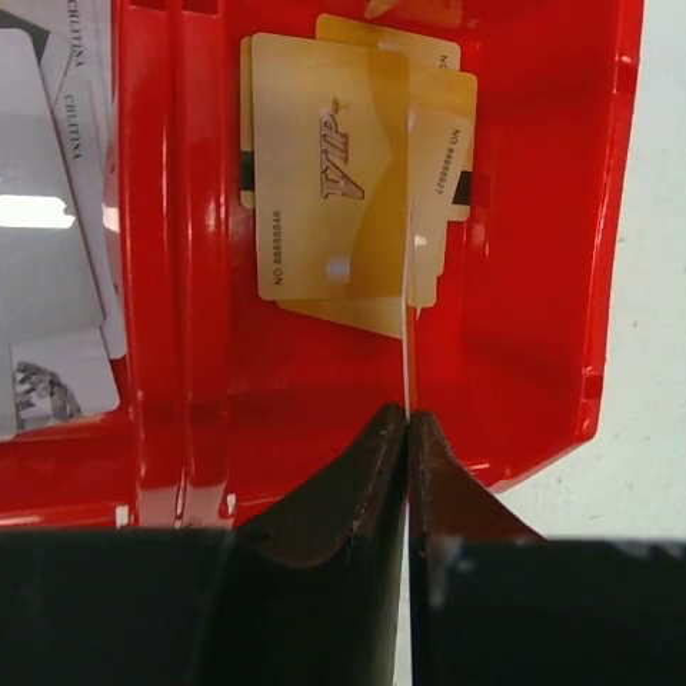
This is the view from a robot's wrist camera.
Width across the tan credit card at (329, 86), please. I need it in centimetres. 5.3 cm
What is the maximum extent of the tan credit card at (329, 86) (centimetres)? 8.4 cm
